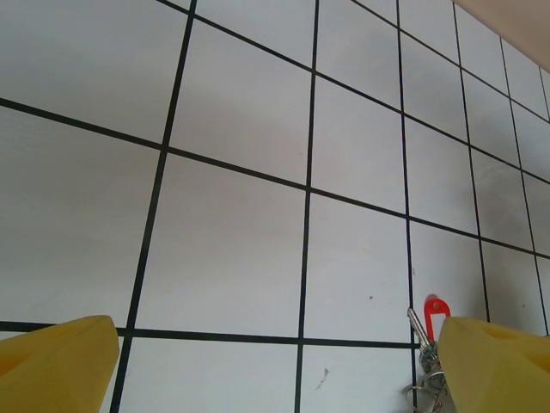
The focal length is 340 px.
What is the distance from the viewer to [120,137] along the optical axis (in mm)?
185

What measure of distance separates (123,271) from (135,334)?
0.031m

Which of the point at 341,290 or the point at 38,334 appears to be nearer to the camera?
the point at 38,334

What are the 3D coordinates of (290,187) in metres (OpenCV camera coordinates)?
(0.012, -0.014, 0.232)

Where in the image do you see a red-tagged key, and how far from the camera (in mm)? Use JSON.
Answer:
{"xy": [433, 310], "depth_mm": 270}

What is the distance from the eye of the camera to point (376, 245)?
258mm

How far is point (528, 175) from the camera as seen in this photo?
15.94 inches

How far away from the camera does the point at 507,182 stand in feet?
1.234

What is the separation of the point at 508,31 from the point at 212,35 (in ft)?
1.534

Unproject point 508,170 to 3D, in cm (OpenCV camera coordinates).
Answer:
(26.8, -4.3, 38.4)

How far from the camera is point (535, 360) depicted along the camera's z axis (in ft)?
0.222

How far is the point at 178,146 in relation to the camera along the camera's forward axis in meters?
0.200

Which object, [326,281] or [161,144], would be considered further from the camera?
[326,281]

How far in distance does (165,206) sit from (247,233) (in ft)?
0.169

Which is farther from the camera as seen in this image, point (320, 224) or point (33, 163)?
point (320, 224)

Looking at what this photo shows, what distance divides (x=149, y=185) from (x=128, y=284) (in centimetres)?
5.4

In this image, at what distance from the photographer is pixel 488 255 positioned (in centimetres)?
32.6

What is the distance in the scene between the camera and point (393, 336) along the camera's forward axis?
24.5 centimetres
